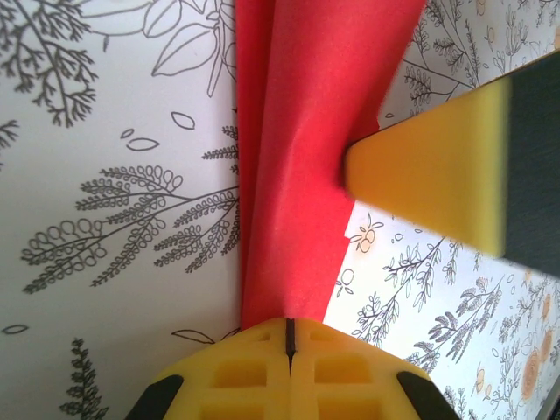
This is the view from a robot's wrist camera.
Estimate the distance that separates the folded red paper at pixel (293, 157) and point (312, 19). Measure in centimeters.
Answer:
Roughly 3.1 cm.
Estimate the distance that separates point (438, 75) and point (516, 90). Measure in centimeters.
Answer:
Roughly 8.4 cm.
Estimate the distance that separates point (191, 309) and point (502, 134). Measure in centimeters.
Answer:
Roughly 7.5 cm.
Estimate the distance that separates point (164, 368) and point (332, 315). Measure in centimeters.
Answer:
Roughly 5.4 cm.
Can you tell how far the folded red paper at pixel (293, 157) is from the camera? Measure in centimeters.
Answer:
Roughly 8.4 cm.
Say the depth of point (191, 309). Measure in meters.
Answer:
Roughly 0.078 m.
